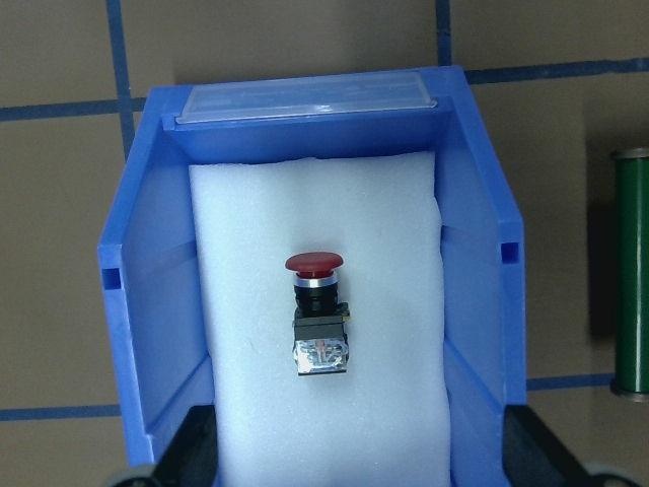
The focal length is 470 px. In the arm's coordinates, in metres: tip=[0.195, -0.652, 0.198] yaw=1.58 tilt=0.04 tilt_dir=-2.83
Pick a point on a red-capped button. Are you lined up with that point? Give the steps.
Red-capped button: at (311, 264)
Where the gripper would land: (350, 316)
Gap right in the picture ~ -0.024 m
Gap up in the picture ~ 0.036 m
Picture right, in the arm's axes = (cos(yaw), sin(yaw)) = (cos(1.58), sin(1.58)) = (-0.009, 1.000)
Picture up, in the arm's axes = (-sin(yaw), cos(yaw)) = (-1.000, -0.009)
Move = gap right * picture right + gap up * picture up = -0.024 * (-0.009, 1.000) + 0.036 * (-1.000, -0.009) = (-0.036, -0.024) m
New position = tip + move = (0.195, -0.652) + (-0.036, -0.024) = (0.159, -0.676) m
Distance to move = sqrt((-0.036)**2 + (-0.024)**2) = 0.043 m
Lined up (within 0.02 m)? 0.043 >= 0.02, so no
